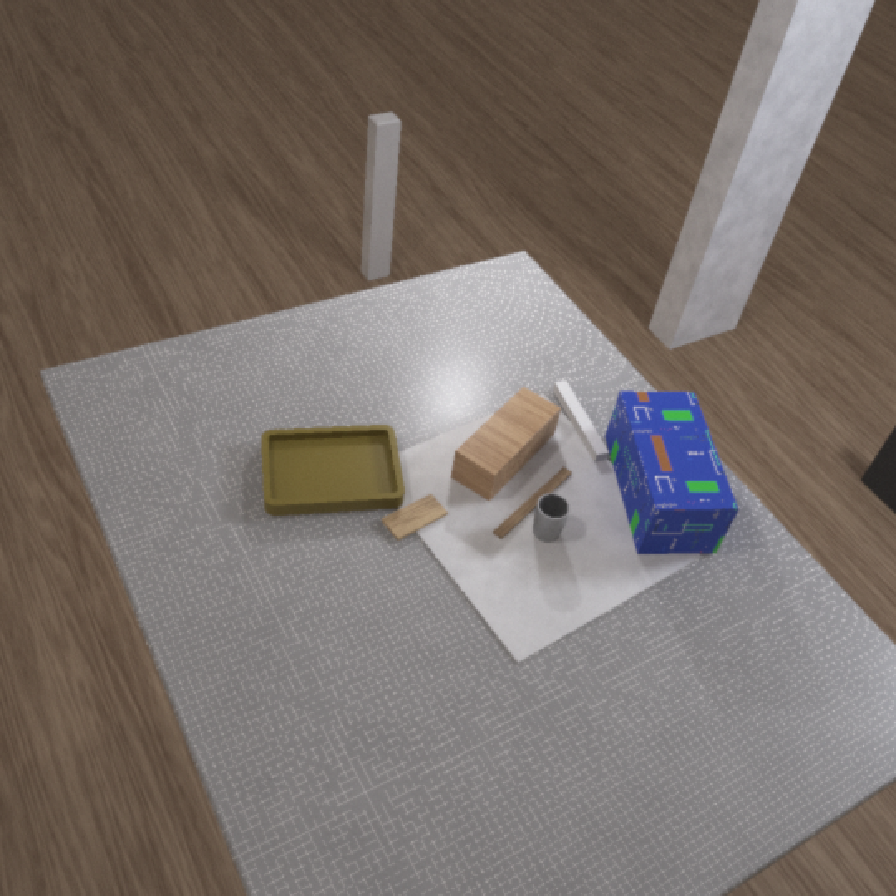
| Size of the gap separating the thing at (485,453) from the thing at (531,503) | 3 cm |
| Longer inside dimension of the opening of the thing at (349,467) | 14 cm |
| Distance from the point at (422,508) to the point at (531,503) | 13 cm |
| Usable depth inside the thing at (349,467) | 1 cm |
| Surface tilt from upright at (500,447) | 90 degrees |
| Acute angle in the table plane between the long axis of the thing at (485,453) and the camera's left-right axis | 54 degrees |
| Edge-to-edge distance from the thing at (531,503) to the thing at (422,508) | 6 cm |
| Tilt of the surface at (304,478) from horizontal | 0 degrees |
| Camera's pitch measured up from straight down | 43 degrees |
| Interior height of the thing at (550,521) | 4 cm |
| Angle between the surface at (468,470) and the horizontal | 89 degrees |
